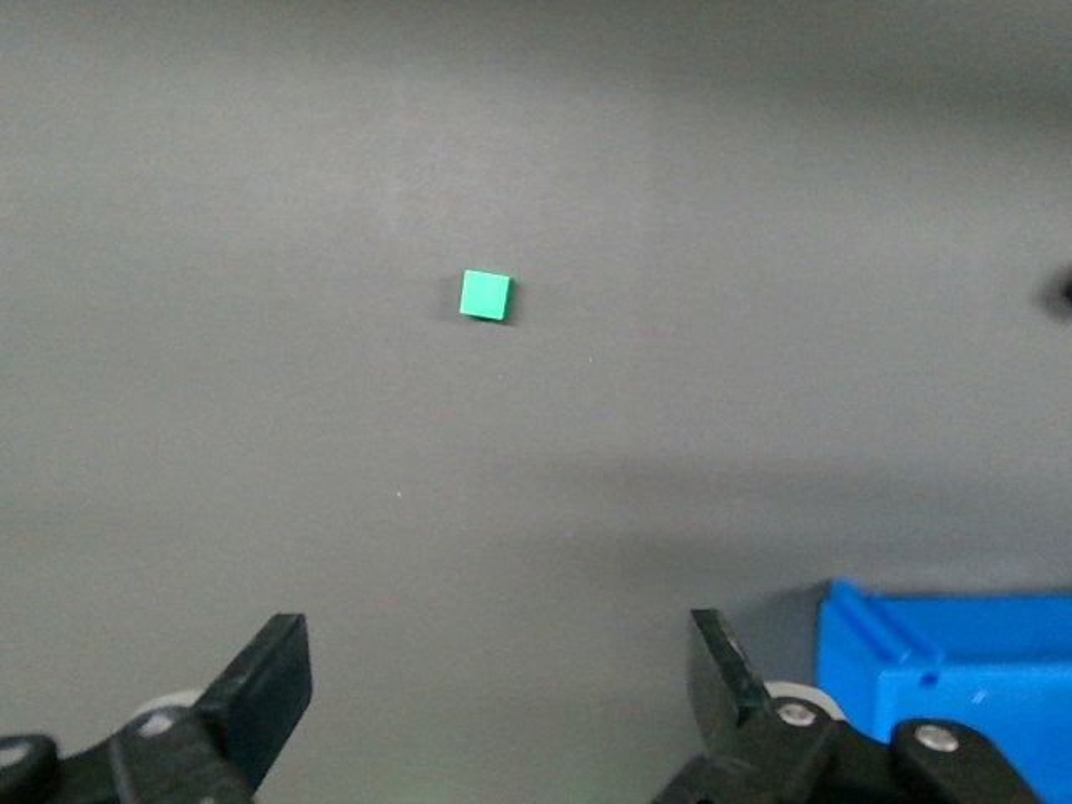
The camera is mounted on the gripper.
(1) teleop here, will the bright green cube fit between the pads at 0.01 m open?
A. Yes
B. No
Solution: B
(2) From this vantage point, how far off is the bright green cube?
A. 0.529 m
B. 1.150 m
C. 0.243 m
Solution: A
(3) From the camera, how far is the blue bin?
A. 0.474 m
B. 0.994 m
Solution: A
